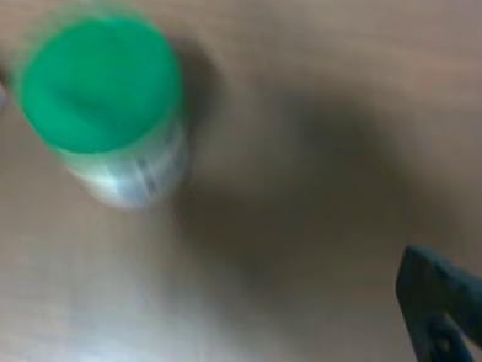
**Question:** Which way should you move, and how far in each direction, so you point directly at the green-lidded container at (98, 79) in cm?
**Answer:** Roughly 3.8 centimetres to the left and 2.6 centimetres up.

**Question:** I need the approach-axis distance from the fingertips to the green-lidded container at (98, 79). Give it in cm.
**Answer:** Close to 8.4 centimetres.

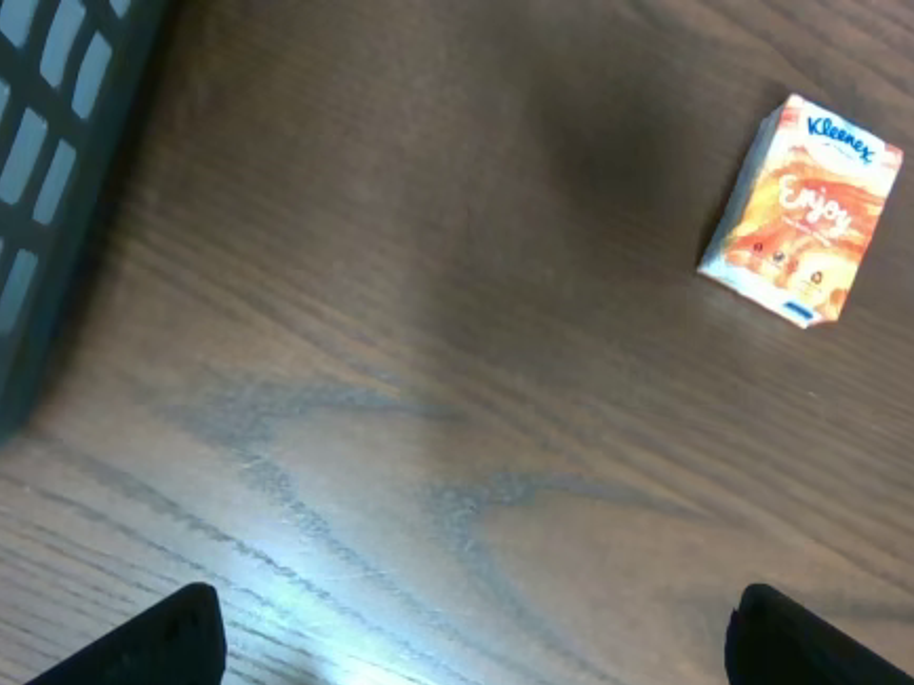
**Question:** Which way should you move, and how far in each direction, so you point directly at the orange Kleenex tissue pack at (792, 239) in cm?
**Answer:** Roughly 11.8 centimetres to the right and 0.9 centimetres up.

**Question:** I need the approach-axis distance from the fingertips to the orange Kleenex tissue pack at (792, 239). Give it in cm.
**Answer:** Close to 17.7 centimetres.

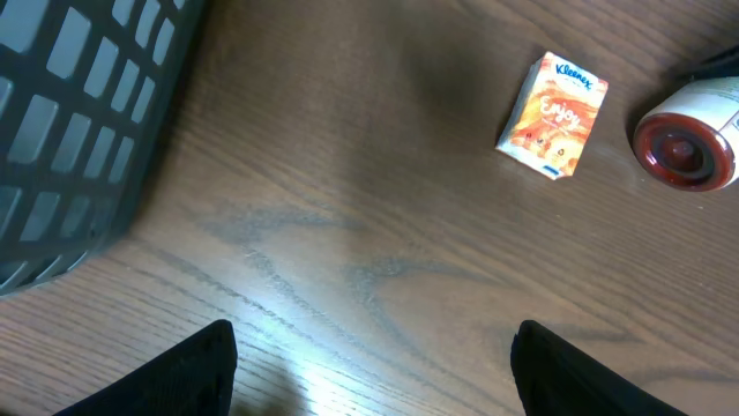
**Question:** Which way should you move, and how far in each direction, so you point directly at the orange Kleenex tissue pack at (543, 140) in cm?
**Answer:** Roughly 11.5 centimetres to the right and 0.3 centimetres up.

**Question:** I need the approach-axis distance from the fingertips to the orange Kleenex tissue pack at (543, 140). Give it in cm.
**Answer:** Close to 17.5 centimetres.

